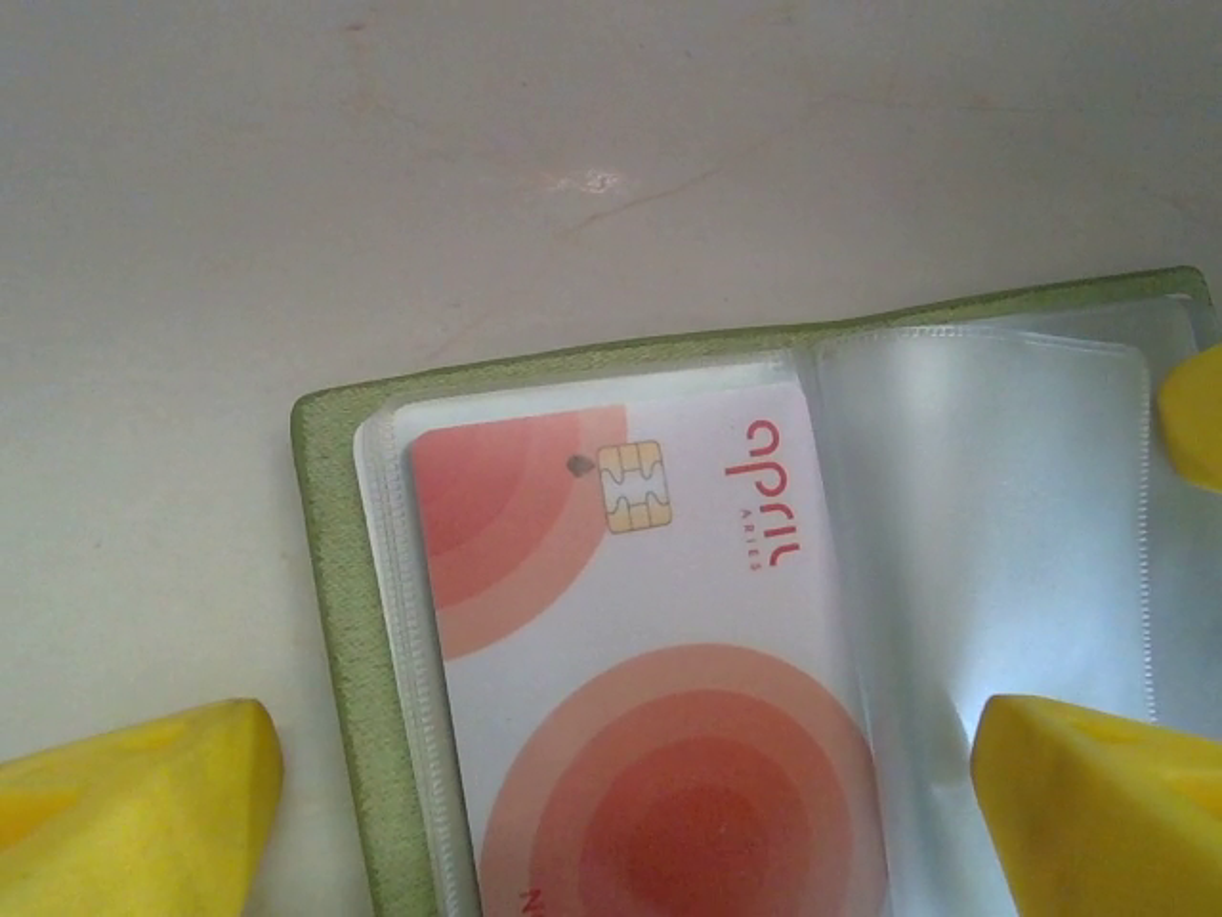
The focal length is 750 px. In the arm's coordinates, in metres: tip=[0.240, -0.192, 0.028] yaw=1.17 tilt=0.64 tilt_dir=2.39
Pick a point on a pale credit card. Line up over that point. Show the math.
Pale credit card: at (629, 671)
Spot straight below the gripper: (624, 737)
Error right in the picture ≈ 0.001 m
Error up in the picture ≈ 0.008 m
Picture right, in the arm's axes = (cos(yaw), sin(yaw)) = (cos(1.17), sin(1.17)) = (0.390, 0.921)
Picture up, in the arm's axes = (-sin(yaw), cos(yaw)) = (-0.921, 0.390)
Move = error right * picture right + error up * picture up = 0.001 * (0.390, 0.921) + 0.008 * (-0.921, 0.390) = (-0.007, 0.004) m
New position = tip + move = (0.240, -0.192) + (-0.007, 0.004) = (0.233, -0.188) m
Distance to move = sqrt((-0.007)^2 + 0.004^2) = 0.008 m
Already lined up (within 0.02 m)? 0.008 < 0.02, so yes
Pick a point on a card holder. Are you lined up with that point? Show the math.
Card holder: at (352, 631)
Spot straight below the gripper: (624, 737)
Error right in the picture ≈ -0.034 m
Error up in the picture ≈ 0.014 m
Picture right, in the arm's axes = (cos(yaw), sin(yaw)) = (cos(1.17), sin(1.17)) = (0.390, 0.921)
Picture up, in the arm's axes = (-sin(yaw), cos(yaw)) = (-0.921, 0.390)
Move = error right * picture right + error up * picture up = -0.034 * (0.390, 0.921) + 0.014 * (-0.921, 0.390) = (-0.026, -0.026) m
New position = tip + move = (0.240, -0.192) + (-0.026, -0.026) = (0.214, -0.218) m
Distance to move = sqrt((-0.026)^2 + (-0.026)^2) = 0.037 m
Lined up (within 0.02 m)? 0.037 >= 0.02, so no
